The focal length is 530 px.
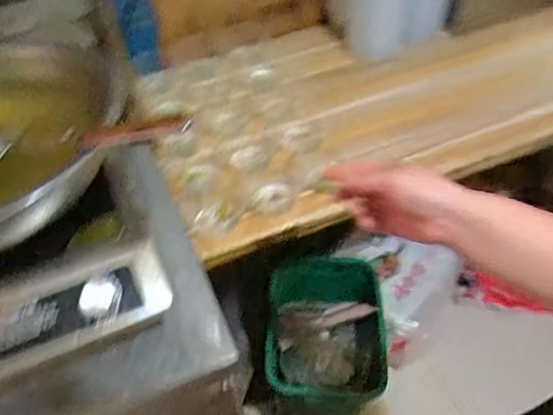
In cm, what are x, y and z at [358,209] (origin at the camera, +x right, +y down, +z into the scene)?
(8.3, 0.2, 54.2)

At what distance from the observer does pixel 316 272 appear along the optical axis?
1267 millimetres

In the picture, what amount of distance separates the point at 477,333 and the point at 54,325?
44.36 inches

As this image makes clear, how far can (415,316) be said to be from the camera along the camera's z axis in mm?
1375

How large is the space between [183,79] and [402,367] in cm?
90.3

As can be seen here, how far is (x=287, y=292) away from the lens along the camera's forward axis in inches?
46.12

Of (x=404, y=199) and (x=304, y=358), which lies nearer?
(x=404, y=199)

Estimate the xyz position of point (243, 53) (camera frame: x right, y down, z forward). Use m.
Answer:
(-0.076, -0.357, 1.217)

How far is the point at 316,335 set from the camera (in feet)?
3.891

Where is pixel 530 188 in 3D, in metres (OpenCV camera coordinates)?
(0.695, -0.054, 1.492)

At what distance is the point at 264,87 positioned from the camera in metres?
1.117

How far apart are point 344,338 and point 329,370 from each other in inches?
3.13

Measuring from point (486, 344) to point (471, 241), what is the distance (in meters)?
1.015

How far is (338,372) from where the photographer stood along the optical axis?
1.229 metres

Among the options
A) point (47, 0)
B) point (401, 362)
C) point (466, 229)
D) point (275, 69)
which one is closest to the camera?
point (466, 229)

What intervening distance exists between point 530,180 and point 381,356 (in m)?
0.650

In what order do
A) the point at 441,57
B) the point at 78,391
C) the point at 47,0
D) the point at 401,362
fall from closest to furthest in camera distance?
the point at 78,391 → the point at 47,0 → the point at 441,57 → the point at 401,362

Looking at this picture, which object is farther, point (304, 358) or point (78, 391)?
point (304, 358)

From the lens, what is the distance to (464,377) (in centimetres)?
137.6

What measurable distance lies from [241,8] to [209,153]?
64.3cm

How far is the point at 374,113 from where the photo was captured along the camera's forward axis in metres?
1.061

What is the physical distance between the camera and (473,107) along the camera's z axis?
1.138 meters
